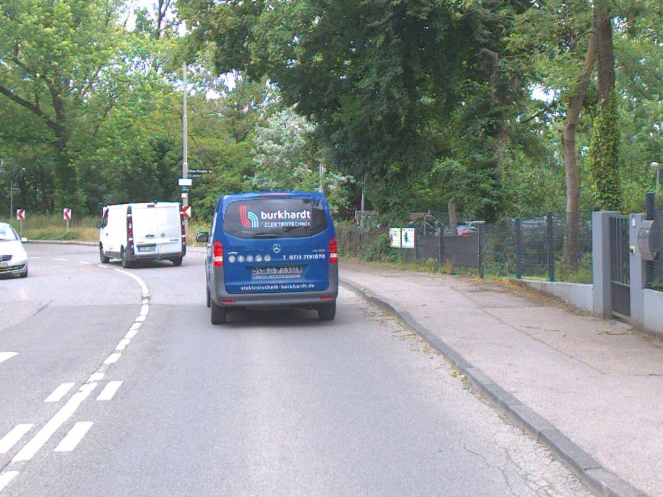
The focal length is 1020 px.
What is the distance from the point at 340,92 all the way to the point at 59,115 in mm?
29051

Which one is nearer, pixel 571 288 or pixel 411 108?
pixel 571 288

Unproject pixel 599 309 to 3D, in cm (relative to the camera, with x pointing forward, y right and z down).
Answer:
(1448, 378, 82)

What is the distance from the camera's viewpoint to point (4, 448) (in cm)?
693

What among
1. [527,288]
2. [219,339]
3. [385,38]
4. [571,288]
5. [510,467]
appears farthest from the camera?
[385,38]

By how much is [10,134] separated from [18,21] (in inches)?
272

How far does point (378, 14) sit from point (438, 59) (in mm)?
1903

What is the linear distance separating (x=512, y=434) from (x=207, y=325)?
26.4 feet

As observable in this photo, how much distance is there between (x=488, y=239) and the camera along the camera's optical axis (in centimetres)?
2157

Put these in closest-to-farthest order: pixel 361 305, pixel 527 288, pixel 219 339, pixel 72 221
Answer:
pixel 219 339
pixel 361 305
pixel 527 288
pixel 72 221

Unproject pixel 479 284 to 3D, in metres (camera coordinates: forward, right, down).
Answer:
(19.40, 2.80, 0.65)

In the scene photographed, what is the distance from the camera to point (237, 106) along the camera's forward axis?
212 feet

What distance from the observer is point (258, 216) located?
13996 mm

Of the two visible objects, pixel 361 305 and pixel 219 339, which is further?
pixel 361 305

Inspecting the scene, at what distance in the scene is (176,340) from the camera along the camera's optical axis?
512 inches

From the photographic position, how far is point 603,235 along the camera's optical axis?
1400 cm

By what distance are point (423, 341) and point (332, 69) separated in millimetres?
21199

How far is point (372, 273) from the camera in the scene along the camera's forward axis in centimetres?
2243

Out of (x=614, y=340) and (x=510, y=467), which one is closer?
(x=510, y=467)

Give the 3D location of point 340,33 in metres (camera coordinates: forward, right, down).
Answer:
(27.81, 0.24, -5.62)

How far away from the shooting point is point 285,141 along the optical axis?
47.9 metres

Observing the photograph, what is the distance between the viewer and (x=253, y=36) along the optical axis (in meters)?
28.9

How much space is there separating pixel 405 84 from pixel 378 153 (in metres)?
2.47
